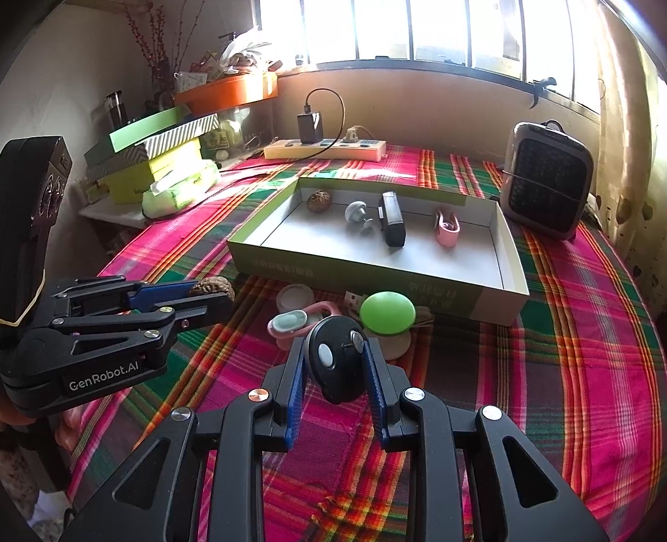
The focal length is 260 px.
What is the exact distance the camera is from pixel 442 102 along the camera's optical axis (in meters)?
0.474

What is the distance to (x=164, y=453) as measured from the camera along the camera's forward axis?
0.048 meters

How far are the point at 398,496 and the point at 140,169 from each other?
605 millimetres

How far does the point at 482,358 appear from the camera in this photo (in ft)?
0.485

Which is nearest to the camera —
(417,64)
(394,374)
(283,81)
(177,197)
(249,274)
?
(394,374)

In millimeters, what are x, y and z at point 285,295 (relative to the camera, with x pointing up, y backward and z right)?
(-17, -183, -35)

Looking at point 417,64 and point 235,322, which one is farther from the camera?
point 417,64

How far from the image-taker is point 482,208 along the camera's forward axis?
249 millimetres

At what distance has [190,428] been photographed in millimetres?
57

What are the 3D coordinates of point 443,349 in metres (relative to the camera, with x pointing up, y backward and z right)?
(-0.052, -0.157, 0.074)

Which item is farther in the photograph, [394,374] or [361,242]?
[361,242]

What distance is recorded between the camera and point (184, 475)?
0.139 feet

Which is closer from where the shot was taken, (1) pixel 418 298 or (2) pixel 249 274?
(1) pixel 418 298

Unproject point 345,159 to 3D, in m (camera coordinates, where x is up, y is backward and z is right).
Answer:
(0.213, -0.463, 0.023)

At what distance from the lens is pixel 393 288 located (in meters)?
0.176

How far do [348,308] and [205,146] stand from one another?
656 millimetres

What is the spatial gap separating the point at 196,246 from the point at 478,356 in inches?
12.02

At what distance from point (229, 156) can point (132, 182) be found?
260 mm

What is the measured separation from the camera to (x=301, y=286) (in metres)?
0.187

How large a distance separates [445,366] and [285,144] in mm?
515

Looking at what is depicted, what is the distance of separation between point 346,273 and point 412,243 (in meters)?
0.097

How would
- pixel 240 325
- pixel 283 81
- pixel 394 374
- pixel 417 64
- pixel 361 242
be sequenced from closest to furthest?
pixel 394 374, pixel 240 325, pixel 361 242, pixel 417 64, pixel 283 81

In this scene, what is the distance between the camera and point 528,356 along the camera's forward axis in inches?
5.53
